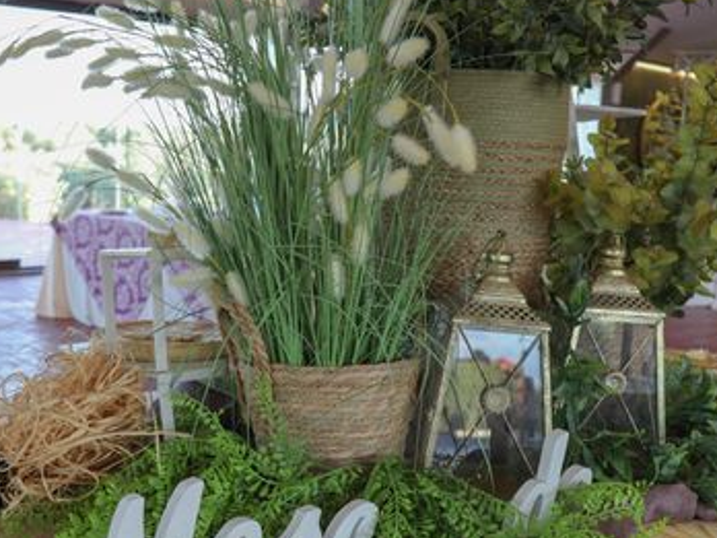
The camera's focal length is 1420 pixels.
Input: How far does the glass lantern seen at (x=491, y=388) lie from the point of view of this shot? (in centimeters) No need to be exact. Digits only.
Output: 147
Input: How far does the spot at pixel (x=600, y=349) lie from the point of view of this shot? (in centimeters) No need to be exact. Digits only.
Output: 155
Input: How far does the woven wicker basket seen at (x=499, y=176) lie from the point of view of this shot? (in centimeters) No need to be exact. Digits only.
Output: 157
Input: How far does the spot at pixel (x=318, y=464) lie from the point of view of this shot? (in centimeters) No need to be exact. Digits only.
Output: 141
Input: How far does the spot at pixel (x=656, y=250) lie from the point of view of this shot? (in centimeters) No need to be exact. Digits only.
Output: 160
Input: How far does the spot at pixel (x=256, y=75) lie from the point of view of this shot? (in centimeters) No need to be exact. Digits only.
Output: 131
